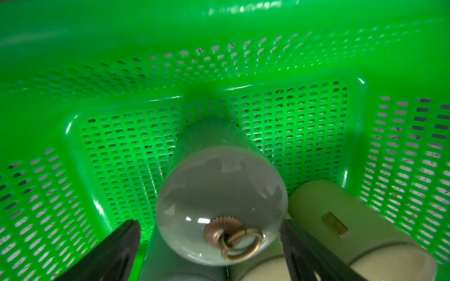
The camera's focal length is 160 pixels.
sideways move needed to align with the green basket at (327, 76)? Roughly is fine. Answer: Maybe 4 in right.
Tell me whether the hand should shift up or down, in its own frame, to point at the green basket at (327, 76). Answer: Move the gripper up.
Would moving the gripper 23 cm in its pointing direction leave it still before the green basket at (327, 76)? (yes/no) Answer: No
